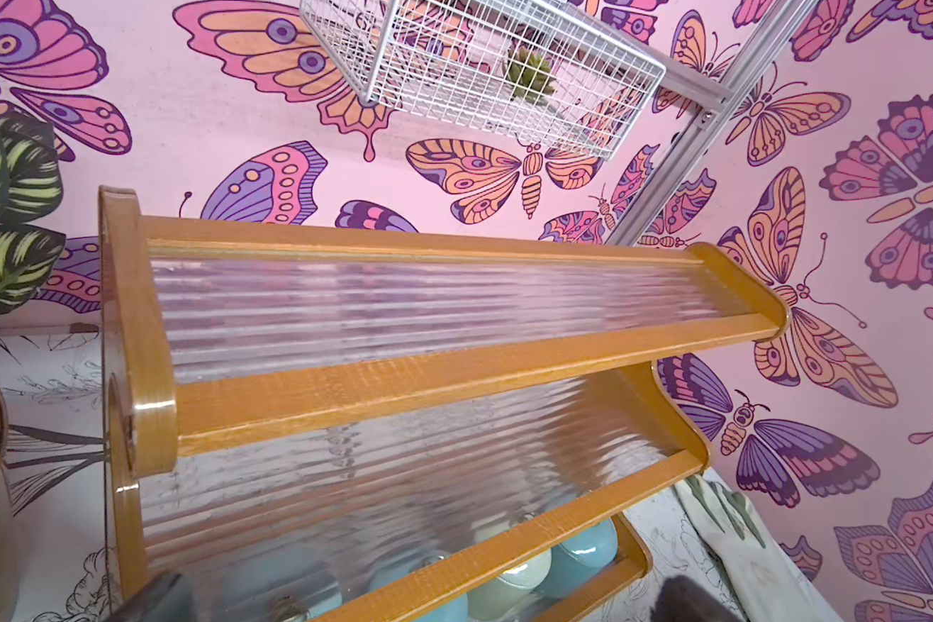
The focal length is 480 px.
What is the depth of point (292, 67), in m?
0.447
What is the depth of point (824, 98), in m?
0.652
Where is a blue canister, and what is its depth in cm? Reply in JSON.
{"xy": [584, 553], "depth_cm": 41.5}
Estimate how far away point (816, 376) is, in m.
0.682
